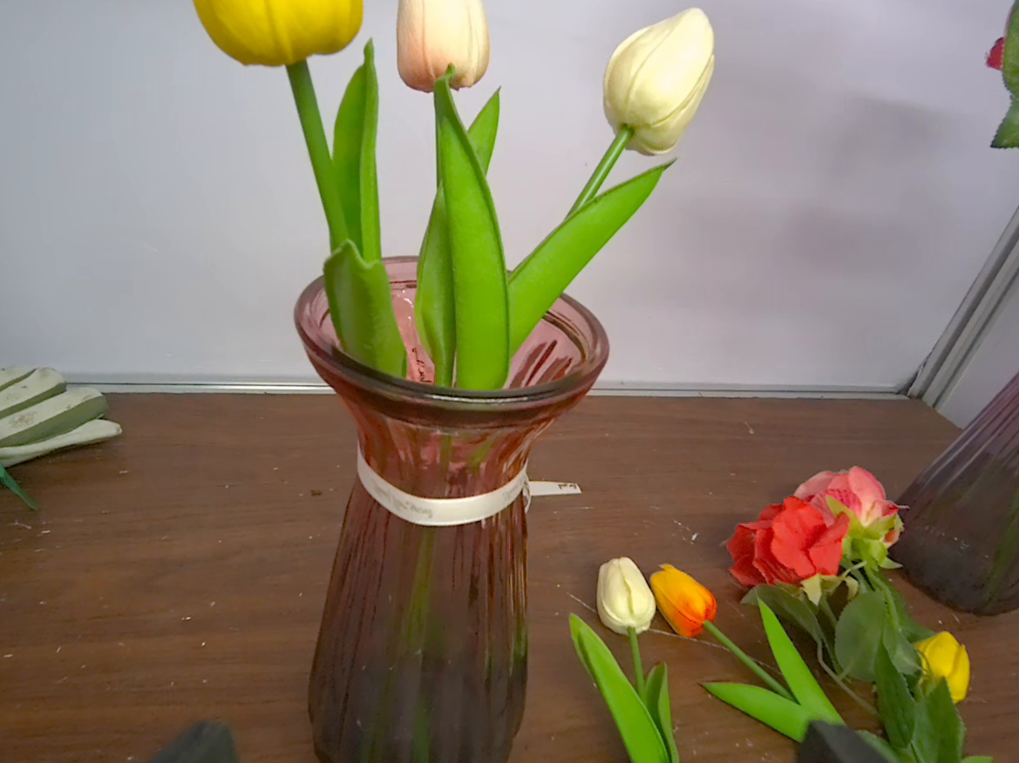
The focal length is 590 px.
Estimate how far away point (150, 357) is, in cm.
51.9
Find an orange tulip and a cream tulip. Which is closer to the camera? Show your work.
Orange tulip: pixel (686, 602), depth ≈ 37.3 cm
Cream tulip: pixel (657, 76), depth ≈ 19.6 cm
Depths: 19.6 < 37.3
Answer: cream tulip
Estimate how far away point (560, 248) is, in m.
0.197
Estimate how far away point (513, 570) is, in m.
0.224
